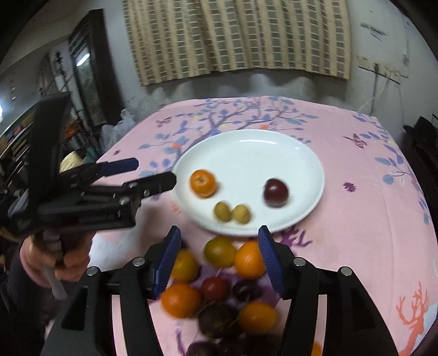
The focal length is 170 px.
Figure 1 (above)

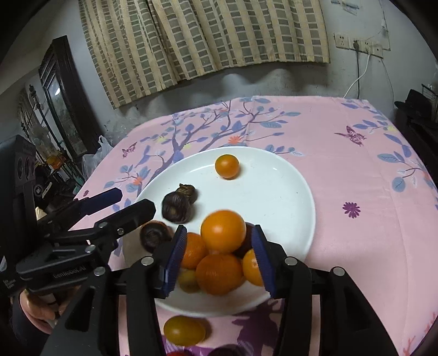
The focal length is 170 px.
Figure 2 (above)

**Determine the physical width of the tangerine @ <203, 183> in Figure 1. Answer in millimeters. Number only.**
47

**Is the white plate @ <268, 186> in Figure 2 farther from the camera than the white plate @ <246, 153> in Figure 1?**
no

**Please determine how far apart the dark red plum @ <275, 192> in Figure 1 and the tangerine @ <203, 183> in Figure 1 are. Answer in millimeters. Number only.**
110

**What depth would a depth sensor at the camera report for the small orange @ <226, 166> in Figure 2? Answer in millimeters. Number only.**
254

